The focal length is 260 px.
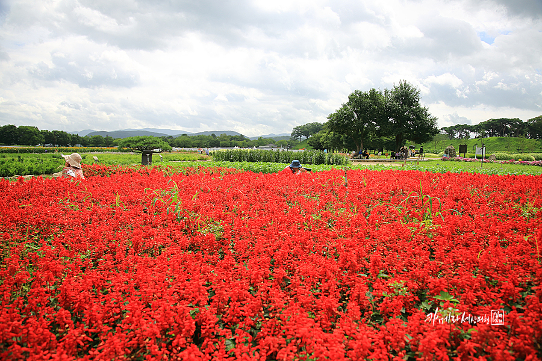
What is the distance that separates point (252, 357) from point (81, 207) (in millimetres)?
4575

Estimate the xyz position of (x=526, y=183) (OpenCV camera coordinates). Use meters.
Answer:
(5.90, 0.08, 6.07)

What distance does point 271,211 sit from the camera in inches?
167

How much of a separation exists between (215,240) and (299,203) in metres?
2.11

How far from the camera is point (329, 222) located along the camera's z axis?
3896mm

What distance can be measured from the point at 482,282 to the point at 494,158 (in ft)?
92.7

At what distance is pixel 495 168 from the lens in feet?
40.7

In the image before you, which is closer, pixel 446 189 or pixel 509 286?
pixel 509 286

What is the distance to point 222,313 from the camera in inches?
81.0

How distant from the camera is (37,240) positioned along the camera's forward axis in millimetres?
3385

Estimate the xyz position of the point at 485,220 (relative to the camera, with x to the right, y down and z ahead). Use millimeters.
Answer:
(2953, 552, 3631)

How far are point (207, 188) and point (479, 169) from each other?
1104 centimetres

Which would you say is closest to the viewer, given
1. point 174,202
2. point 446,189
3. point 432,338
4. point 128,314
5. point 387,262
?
point 432,338

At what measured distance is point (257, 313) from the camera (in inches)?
77.8

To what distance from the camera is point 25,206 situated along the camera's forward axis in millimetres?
4543

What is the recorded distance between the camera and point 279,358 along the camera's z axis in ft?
5.23

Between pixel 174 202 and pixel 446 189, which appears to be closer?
pixel 174 202

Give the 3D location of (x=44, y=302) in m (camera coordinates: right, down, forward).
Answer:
(-1.76, 0.95, 2.04)

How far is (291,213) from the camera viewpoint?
4.09 metres

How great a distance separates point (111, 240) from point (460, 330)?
350 cm

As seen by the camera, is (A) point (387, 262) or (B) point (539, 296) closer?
(B) point (539, 296)

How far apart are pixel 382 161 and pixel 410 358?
2625cm

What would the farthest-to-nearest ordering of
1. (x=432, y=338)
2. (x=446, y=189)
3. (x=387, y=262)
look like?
1. (x=446, y=189)
2. (x=387, y=262)
3. (x=432, y=338)
